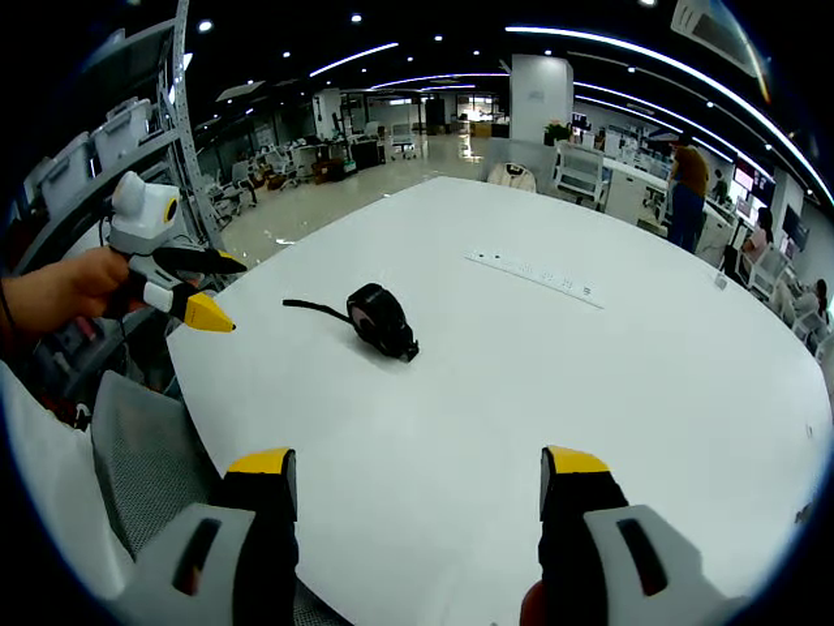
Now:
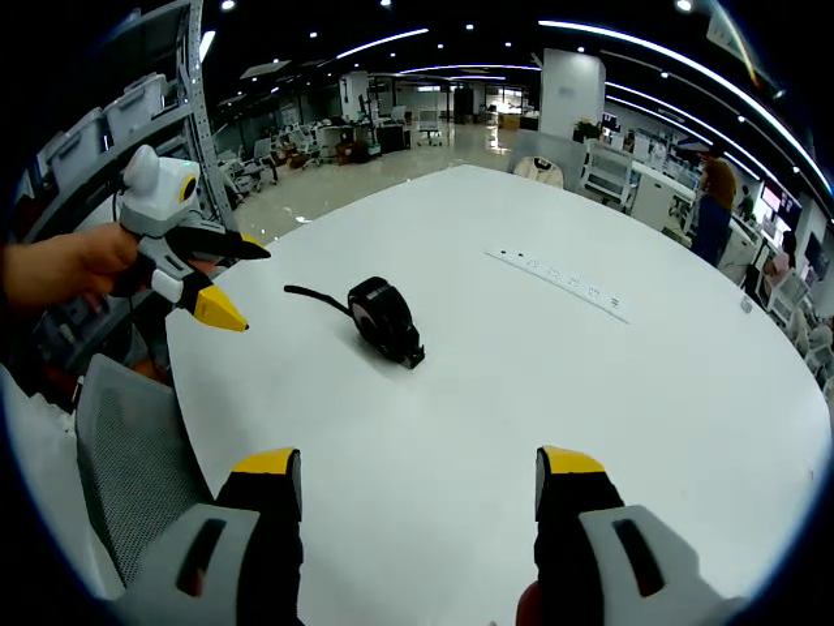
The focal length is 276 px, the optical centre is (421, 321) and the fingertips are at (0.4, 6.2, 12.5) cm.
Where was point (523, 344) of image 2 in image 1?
[507, 336]
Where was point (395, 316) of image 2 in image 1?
[391, 315]
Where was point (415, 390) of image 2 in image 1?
[412, 386]
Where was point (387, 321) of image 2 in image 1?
[385, 319]
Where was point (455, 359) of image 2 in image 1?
[448, 356]
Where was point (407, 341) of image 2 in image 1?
[402, 337]
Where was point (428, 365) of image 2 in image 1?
[422, 362]
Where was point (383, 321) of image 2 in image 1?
[381, 320]
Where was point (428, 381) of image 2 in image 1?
[424, 377]
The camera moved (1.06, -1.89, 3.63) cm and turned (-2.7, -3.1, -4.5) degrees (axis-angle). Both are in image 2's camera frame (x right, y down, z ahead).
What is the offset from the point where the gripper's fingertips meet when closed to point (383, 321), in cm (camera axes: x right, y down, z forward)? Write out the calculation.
Same point in image 1: (381, 320)
Lens distortion: small
With the camera's turn undone = (381, 320) rotated by (2.7, 3.1, 4.5) degrees = (397, 305)
Disparity in y = 305 − 321 = -16 px
Pixels from centre = 305 − 321 = -16 px
Depth = (focal length × move down − pixels from centre × move ahead) / disparity = (276 × (-1.89) − (-16) × 3.63) / (-16) = (-521.64 − (-58.08)) / (-16) = -463.56 / (-16) = 29.0 cm
Right of the camera = (x − centre x) × depth / focal length = (383 − 421) × 29.0 / 276 = -4.0 cm
Down from the camera = (y − centre y) × depth / focal length = (321 − 321) × 29.0 / 276 = 0.0 cm
Offset = (right, down, depth) − fingertips = (-4.0, 0.0, 29.0) − (0.4, 6.2, 12.5) = (-4.4, -6.2, 16.5) cm
Between the fingers? no
